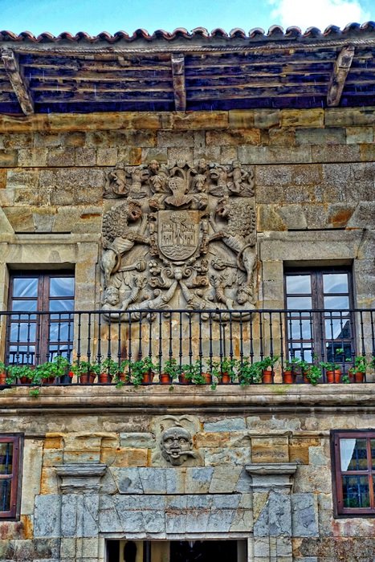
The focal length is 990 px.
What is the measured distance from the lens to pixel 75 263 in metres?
11.1

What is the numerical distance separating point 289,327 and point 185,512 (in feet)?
7.92

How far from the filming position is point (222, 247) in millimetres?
11102

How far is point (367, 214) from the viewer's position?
36.5 ft

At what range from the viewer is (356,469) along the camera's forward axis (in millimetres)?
9891

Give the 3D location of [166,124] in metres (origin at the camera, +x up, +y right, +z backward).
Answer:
(1.81, -0.24, -11.49)

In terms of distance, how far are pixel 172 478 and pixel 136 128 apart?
4.11 m

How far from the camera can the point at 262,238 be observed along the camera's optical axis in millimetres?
11086

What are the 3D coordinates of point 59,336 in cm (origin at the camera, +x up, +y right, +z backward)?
(-62, -142, -1100)

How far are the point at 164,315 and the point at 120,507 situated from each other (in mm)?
2150

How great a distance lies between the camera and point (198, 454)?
32.5 feet

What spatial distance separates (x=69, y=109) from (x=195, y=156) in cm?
156

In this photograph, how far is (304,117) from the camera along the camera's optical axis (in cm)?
1145

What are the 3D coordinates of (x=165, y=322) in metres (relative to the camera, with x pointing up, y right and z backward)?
(-0.45, -0.25, -10.82)

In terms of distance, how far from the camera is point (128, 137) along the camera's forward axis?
11531 millimetres

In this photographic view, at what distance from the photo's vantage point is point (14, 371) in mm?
10117

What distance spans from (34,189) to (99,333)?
1.91 m

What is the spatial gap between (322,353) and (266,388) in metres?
1.18
